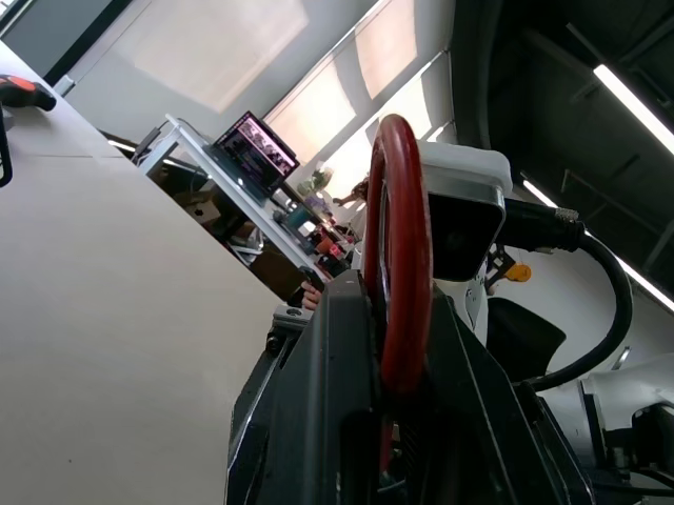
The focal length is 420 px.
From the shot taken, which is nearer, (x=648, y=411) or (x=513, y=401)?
(x=513, y=401)

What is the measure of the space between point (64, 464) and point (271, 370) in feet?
0.578

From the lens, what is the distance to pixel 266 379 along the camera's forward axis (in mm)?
84

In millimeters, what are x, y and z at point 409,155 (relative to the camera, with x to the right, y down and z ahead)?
(11, -15, 62)

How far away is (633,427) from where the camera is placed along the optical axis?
258 millimetres

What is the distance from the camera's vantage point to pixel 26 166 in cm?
39.0

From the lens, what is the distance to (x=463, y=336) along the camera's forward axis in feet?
0.226

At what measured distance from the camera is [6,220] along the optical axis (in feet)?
0.987

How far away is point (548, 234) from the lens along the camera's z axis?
0.479 feet

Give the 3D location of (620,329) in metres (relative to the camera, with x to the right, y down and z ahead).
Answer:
(0.094, 0.026, 0.137)

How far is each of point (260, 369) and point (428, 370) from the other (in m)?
0.054

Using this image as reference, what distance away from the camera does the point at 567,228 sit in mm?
145

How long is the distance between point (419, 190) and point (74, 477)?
22.5 cm

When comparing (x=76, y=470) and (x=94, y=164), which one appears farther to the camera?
(x=94, y=164)

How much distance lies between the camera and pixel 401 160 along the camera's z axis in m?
0.063

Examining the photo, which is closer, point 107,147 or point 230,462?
point 230,462

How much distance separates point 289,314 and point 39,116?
566 millimetres

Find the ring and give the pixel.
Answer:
(401, 264)
